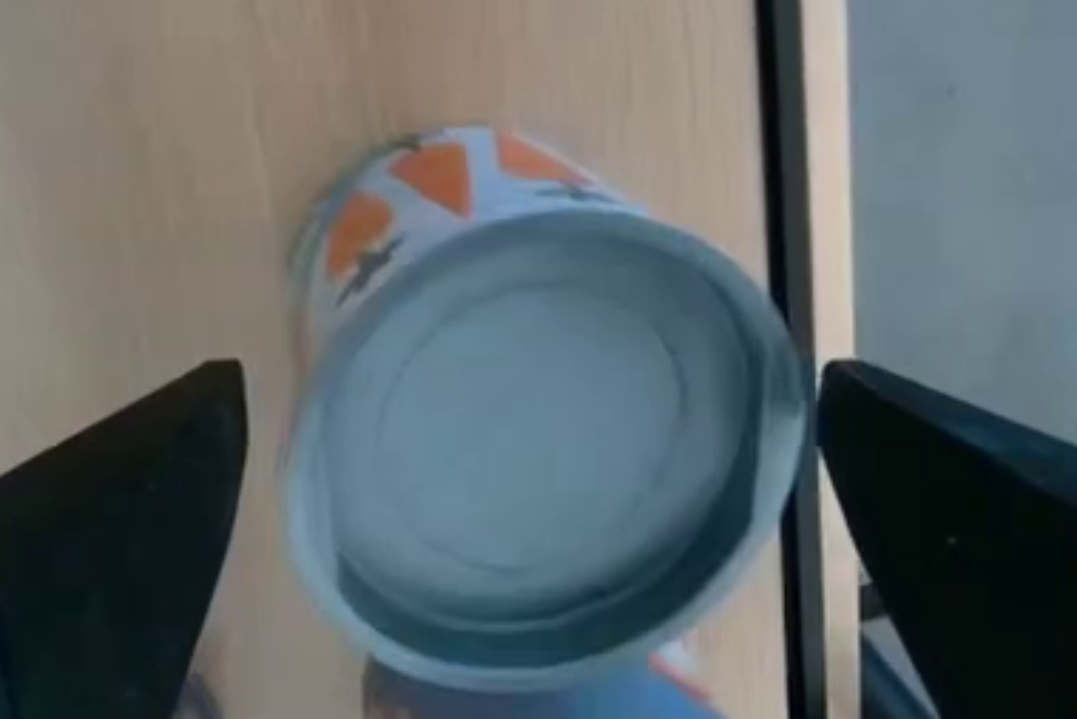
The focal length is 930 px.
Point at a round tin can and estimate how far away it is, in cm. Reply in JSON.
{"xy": [538, 430], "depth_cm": 12.3}
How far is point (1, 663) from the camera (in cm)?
5.8
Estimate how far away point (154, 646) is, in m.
0.081
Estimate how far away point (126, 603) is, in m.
0.075
